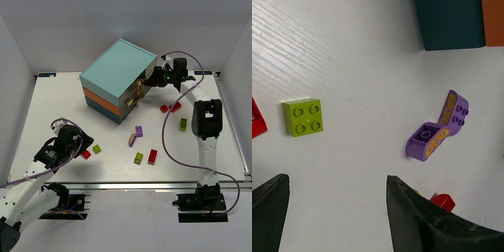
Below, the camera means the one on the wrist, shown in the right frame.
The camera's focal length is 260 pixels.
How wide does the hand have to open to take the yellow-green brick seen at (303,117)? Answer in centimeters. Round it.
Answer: About 3 cm
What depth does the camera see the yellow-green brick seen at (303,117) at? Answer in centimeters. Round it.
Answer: About 25 cm
